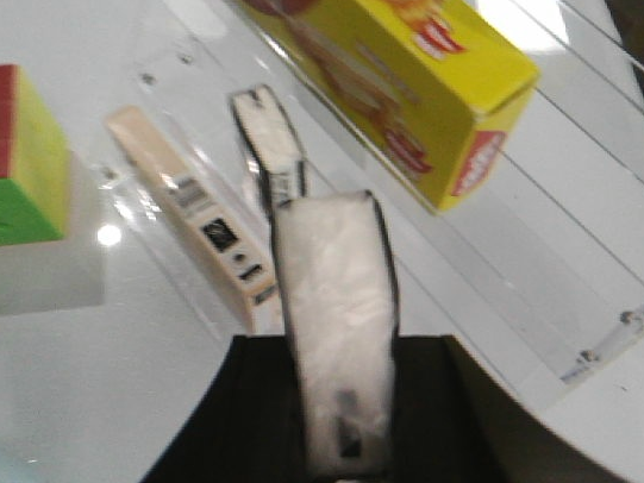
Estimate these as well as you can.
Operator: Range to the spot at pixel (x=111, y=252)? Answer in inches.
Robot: 17.4 inches
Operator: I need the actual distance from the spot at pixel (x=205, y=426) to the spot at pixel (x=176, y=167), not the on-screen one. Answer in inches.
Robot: 12.0 inches
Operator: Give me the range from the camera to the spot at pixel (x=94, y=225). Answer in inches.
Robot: 17.7 inches
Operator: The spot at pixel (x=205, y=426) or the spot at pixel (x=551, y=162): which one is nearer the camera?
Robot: The spot at pixel (x=205, y=426)
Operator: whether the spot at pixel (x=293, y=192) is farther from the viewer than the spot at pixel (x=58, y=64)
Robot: Nope
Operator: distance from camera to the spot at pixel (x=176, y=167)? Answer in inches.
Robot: 14.7 inches
